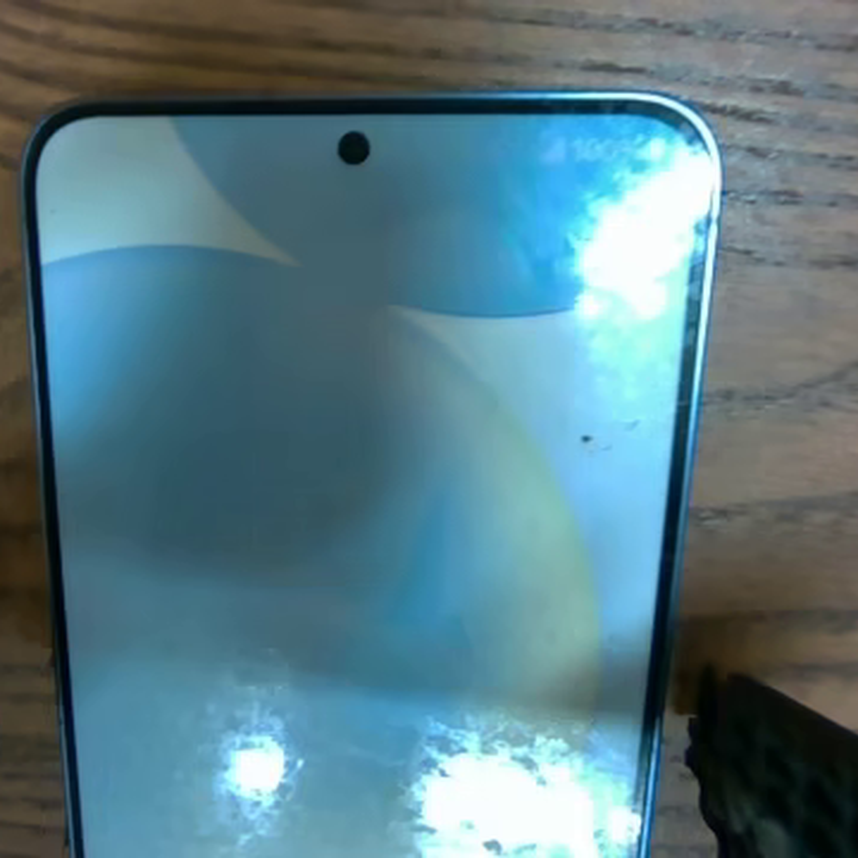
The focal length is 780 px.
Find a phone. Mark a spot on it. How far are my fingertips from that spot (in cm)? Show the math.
Where the fingertips would meet: at (339, 704), depth ≈ 9.5 cm
Phone: at (370, 289), depth ≈ 8.6 cm
Forward = object depth - fingertip depth = 8.6 - 9.5 = -0.9 cm
Right of the fingertips ≈ 0.4 cm
Down from the fingertips ≈ -4.9 cm
Distance = √(forward² + right² + down²) = √((-0.9)² + 0.4² + (-4.9)²) = 5.0 cm
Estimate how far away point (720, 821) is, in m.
0.089
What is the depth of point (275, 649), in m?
0.096
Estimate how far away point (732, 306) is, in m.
0.092
